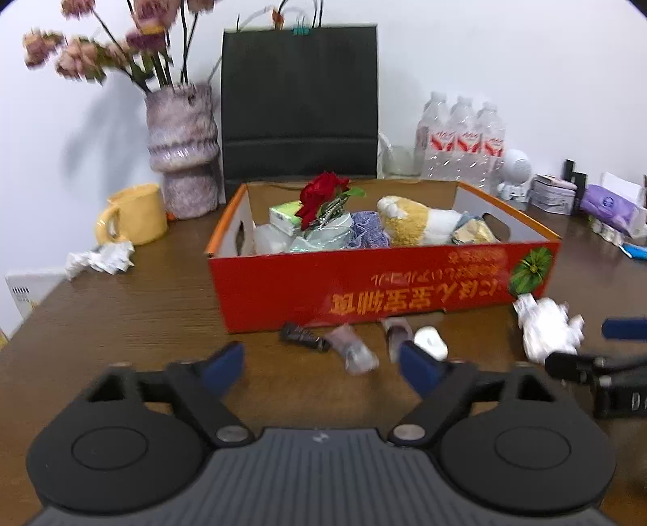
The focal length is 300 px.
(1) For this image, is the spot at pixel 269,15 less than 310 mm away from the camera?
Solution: Nope.
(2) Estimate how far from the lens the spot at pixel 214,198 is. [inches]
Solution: 21.0 in.
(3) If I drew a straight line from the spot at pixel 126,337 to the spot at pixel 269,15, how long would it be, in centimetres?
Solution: 59.1 cm.
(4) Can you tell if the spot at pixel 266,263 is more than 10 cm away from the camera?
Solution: Yep.
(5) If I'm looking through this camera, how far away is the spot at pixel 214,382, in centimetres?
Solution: 11.2 cm.
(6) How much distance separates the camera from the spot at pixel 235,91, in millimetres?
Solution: 408 mm.
